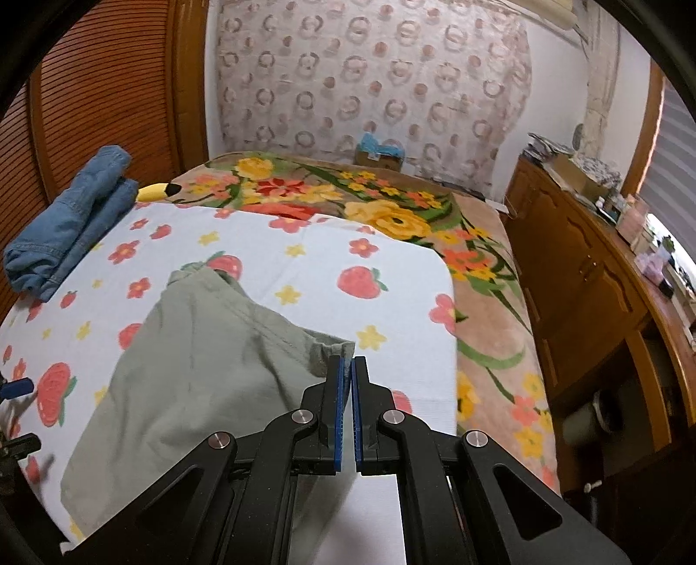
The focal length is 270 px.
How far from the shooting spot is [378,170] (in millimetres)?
1219

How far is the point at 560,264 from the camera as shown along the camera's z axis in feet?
3.579

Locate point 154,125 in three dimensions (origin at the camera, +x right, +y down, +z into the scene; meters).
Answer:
(-0.764, -0.729, 0.763)

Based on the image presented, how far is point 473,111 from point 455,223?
44.53 inches

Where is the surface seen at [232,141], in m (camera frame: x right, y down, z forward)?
(-0.853, -1.271, 1.778)

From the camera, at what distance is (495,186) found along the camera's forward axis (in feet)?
5.481

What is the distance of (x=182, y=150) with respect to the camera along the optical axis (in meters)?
1.005

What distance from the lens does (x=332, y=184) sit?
3.298 ft

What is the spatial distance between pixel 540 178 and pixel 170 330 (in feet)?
6.179

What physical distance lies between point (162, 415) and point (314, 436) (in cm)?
13.5

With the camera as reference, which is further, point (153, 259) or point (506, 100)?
point (506, 100)

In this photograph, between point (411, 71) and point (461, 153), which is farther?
point (461, 153)

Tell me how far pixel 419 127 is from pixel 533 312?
4.481 feet

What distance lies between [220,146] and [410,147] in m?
1.457

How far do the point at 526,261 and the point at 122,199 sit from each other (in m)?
1.824

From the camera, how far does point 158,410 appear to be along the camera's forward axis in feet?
0.480

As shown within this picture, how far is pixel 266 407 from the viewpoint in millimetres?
160

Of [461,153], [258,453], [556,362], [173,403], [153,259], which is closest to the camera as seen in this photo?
[258,453]

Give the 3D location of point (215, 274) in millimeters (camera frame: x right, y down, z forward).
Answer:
(-110, -26, 224)

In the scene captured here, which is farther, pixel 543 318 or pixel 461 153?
pixel 461 153

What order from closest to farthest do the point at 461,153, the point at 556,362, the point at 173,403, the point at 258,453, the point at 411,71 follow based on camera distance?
the point at 258,453 → the point at 173,403 → the point at 556,362 → the point at 411,71 → the point at 461,153

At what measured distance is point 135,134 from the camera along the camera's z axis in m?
0.689

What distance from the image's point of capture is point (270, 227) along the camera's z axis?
0.321 m
